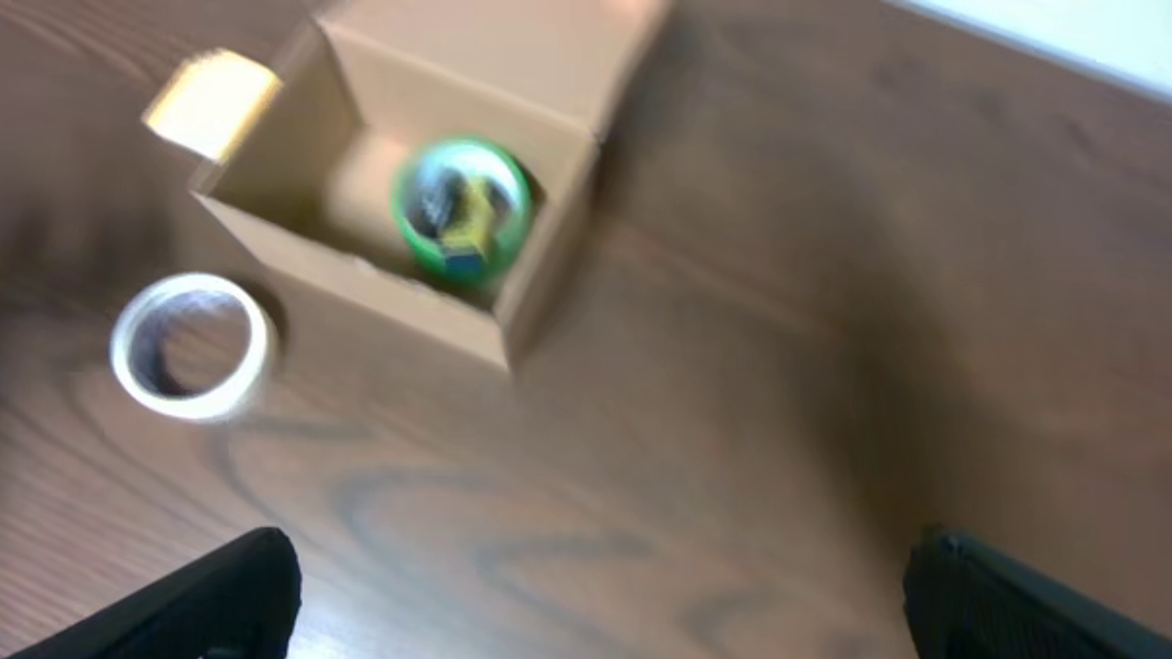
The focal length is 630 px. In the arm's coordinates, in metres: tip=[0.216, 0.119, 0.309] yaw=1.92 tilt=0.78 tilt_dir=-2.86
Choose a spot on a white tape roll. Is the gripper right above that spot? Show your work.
White tape roll: at (188, 293)
Spot straight below the gripper: (561, 573)
Offset right in the image ≈ -0.259 m
Offset up in the image ≈ 0.175 m
Image right, in the arm's axes = (cos(yaw), sin(yaw)) = (cos(1.92), sin(1.92)) = (-0.342, 0.940)
Image up, in the arm's axes = (-sin(yaw), cos(yaw)) = (-0.940, -0.342)
Move = offset right × image right + offset up × image up = -0.259 × (-0.342, 0.940) + 0.175 × (-0.940, -0.342) = (-0.076, -0.303) m
Target = tip + move = (0.216, 0.119) + (-0.076, -0.303) = (0.140, -0.184) m
Length of the move = √((-0.076)² + (-0.303)²) = 0.312 m
Lined up (within 0.02 m)? 0.312 ≥ 0.02, so no
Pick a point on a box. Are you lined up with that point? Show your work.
Box: at (409, 74)
Spot straight below the gripper: (561, 573)
Offset right in the image ≈ -0.106 m
Offset up in the image ≈ 0.294 m
Image right, in the arm's axes = (cos(yaw), sin(yaw)) = (cos(1.92), sin(1.92)) = (-0.342, 0.940)
Image up, in the arm's axes = (-sin(yaw), cos(yaw)) = (-0.940, -0.342)
Move = offset right × image right + offset up × image up = -0.106 × (-0.342, 0.940) + 0.294 × (-0.940, -0.342) = (-0.240, -0.200) m
Target = tip + move = (0.216, 0.119) + (-0.240, -0.200) = (-0.024, -0.081) m
Length of the move = √((-0.240)² + (-0.200)²) = 0.312 m
Lined up (within 0.02 m)? 0.312 ≥ 0.02, so no
